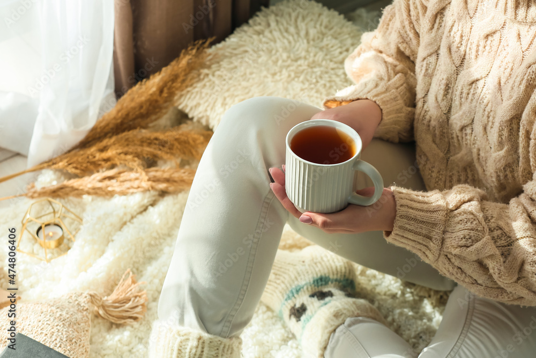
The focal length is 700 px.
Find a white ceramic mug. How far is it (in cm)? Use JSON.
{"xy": [327, 177], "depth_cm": 72.7}
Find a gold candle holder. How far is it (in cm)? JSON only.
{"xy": [48, 226], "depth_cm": 111.2}
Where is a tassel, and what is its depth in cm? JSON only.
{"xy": [121, 301], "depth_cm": 102.7}
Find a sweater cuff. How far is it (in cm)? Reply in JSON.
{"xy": [385, 102], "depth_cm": 92.8}
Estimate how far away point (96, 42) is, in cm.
115.8
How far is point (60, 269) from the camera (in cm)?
107.2
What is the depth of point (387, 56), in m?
0.988
